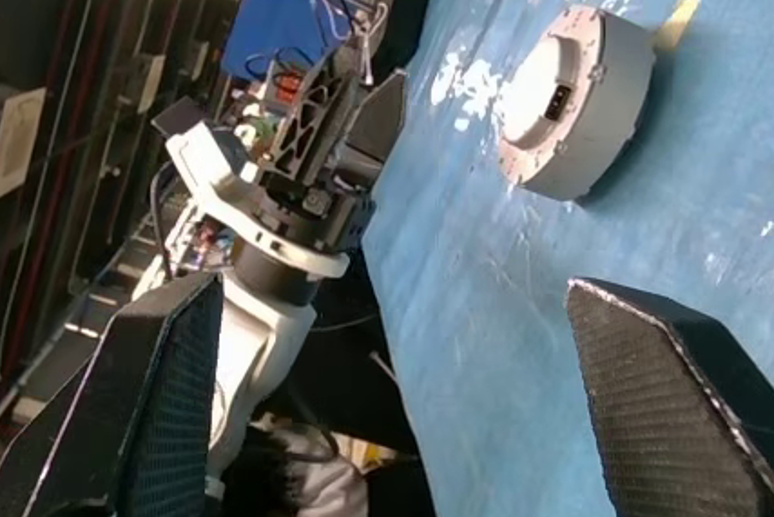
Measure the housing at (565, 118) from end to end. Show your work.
Physical size ~ 8.6 cm
Edges: (536, 191), (608, 11)
Size in pixels = sqrt((608 - 536)**2 + (191 - 11)**2) = 194 px
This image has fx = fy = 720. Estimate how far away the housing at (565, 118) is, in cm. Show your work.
Depth = focal length * physical size / size in pixels = 720 * 8.6 / 194 = 31.9 cm
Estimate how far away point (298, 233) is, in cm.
35.0
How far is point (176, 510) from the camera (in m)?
0.08
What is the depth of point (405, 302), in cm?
57.8
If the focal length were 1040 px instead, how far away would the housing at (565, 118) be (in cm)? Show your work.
Depth = focal length * physical size / size in pixels = 1040 * 8.6 / 194 = 46.1 cm
